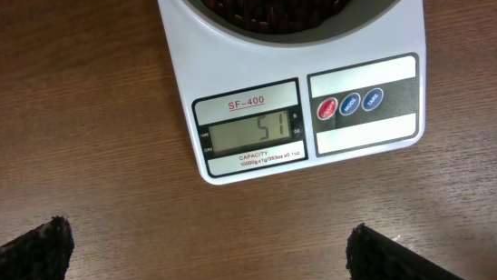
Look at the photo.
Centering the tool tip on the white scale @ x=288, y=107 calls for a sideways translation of 1.9 inches right.
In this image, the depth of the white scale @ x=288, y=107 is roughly 7.4 inches.
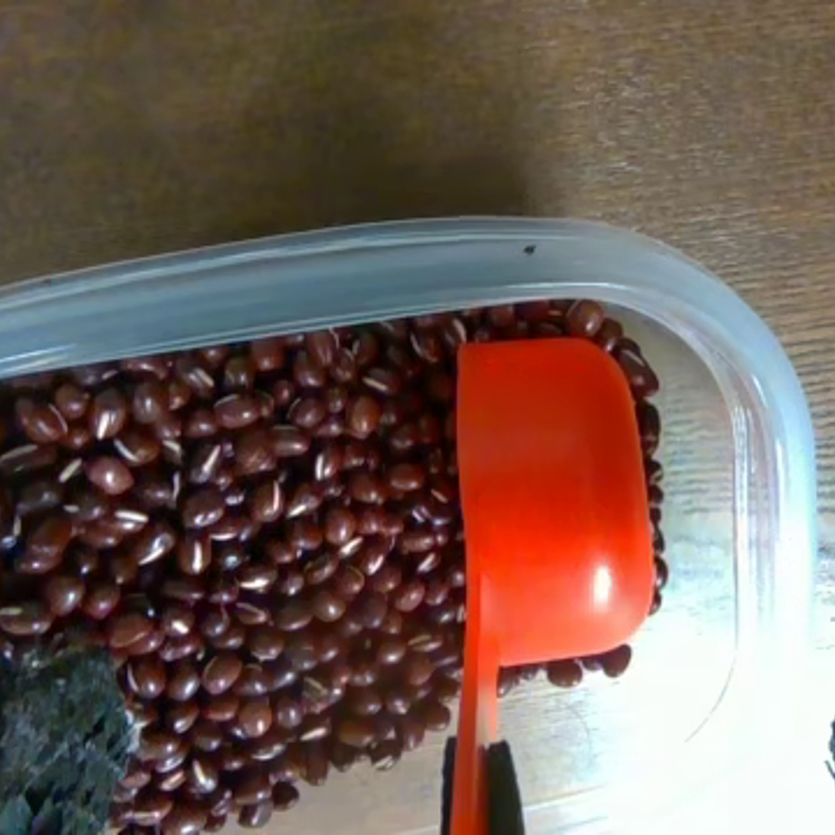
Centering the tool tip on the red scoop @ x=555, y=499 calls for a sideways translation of 0.4 inches right.
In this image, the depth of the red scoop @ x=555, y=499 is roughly 4.9 inches.
